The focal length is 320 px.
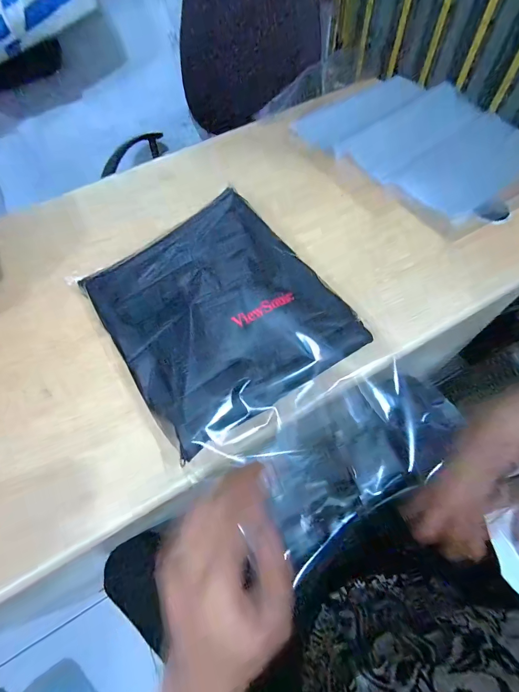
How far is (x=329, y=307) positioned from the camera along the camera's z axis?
38.9 cm

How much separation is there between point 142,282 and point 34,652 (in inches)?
45.71

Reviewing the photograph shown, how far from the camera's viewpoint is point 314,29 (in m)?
0.789

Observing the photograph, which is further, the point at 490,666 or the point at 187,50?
the point at 187,50

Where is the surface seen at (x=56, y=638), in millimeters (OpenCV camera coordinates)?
(-593, 855, 927)

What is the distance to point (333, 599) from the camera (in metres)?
0.381

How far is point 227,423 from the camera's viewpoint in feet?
1.075

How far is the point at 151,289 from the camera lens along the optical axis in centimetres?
41.4

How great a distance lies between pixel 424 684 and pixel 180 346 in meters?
0.345

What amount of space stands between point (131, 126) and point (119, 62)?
15.5 cm

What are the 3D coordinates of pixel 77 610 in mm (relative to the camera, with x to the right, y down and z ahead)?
(-563, 819, 981)

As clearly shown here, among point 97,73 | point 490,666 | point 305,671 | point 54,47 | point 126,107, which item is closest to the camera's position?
point 490,666

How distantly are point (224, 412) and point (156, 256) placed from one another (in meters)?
0.241

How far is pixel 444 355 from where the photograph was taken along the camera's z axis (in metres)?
0.909

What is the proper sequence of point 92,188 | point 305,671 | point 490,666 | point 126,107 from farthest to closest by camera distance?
point 126,107
point 92,188
point 305,671
point 490,666

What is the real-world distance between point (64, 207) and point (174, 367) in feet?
1.329

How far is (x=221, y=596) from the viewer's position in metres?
0.167

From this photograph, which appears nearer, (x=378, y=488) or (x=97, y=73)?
(x=378, y=488)

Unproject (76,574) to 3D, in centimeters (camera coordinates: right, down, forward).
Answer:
(-61.3, 76.5, 106.3)

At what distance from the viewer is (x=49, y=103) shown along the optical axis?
2.780ft

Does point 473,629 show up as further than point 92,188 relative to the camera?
No

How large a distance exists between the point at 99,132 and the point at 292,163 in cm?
68.6

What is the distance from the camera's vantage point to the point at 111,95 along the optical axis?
0.931 meters
